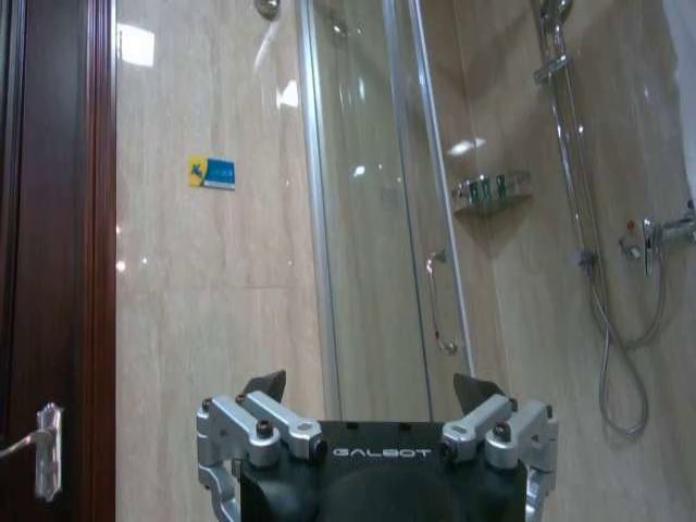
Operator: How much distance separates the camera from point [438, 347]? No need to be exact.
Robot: ~70 cm
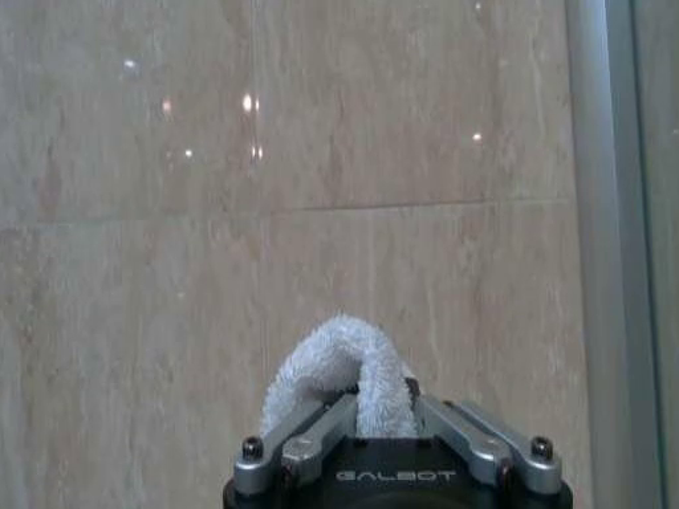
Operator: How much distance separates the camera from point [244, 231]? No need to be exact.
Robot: ~32 cm
